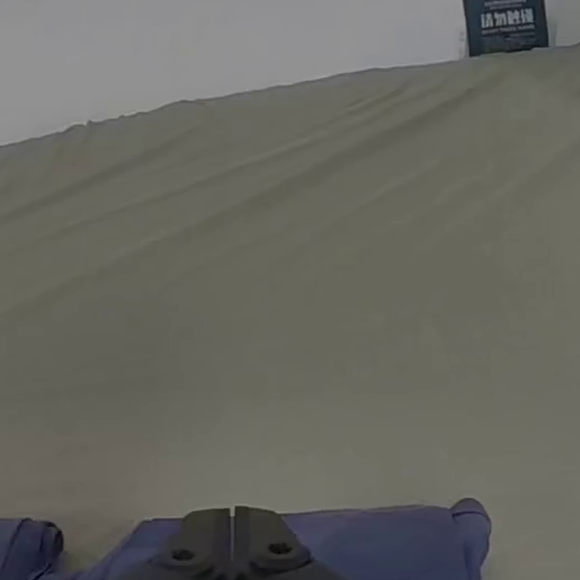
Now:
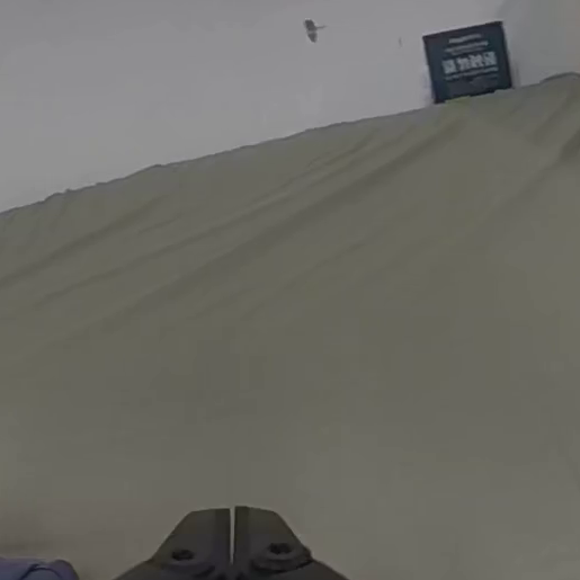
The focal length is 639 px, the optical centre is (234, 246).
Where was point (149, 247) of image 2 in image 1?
[178, 181]
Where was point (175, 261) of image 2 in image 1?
[206, 197]
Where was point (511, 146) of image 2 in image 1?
[554, 104]
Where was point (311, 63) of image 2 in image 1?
[347, 8]
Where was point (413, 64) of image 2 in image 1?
[450, 16]
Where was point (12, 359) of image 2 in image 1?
[34, 291]
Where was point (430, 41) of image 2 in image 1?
out of view
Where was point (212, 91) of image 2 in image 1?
[241, 29]
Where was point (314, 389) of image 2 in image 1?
[364, 335]
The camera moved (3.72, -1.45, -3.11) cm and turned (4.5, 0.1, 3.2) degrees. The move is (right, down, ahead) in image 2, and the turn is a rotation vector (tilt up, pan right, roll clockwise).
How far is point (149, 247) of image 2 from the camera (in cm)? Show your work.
In image 1: (178, 181)
Lens distortion: small
Without the rotation = (178, 181) rotated by (-4.5, -0.1, -3.2) degrees = (175, 235)
Parallax in x = 175 - 149 = 26 px
Pixels from centre = 175 - 234 = -59 px
Depth = (focal length · move right - pixels from centre · move ahead) / parallax = (639 · 3.72 - (-59) · (-3.11)) / 26 = (2377.08 - 183.49) / 26 = 2193.59 / 26 = 84.4 cm
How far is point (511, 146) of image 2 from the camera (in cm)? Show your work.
In image 1: (554, 104)
Lens distortion: too large to triangulate
Depth ≈ 81.9 cm
